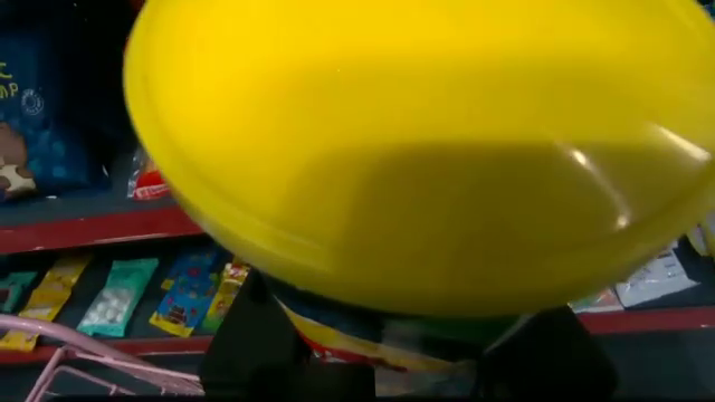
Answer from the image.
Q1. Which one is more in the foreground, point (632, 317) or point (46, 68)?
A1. point (46, 68)

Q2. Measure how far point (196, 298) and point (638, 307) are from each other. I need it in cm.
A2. approximately 93.2 centimetres

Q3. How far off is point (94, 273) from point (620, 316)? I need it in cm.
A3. approximately 123.8 centimetres

